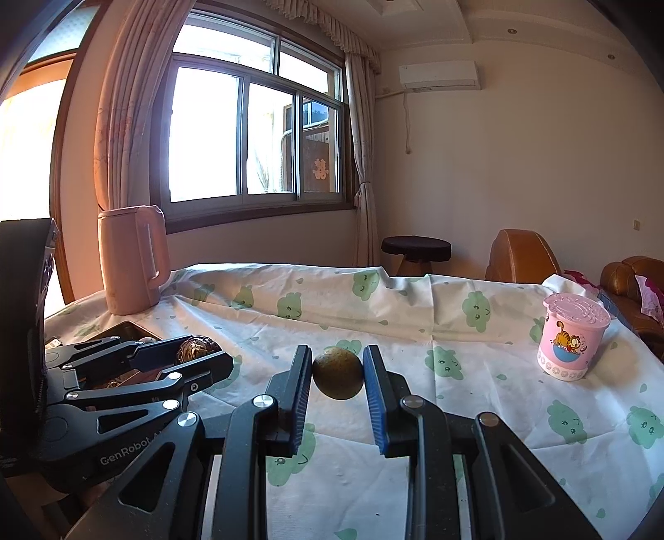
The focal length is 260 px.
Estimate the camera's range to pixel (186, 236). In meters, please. around 1.152 m
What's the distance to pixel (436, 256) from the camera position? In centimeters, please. around 189.1 cm
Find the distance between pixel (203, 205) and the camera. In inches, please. around 48.3 in
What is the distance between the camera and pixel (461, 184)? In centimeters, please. around 199.9 cm
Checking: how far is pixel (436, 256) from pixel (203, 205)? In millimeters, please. around 1679 mm
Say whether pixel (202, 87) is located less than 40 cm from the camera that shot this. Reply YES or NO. NO
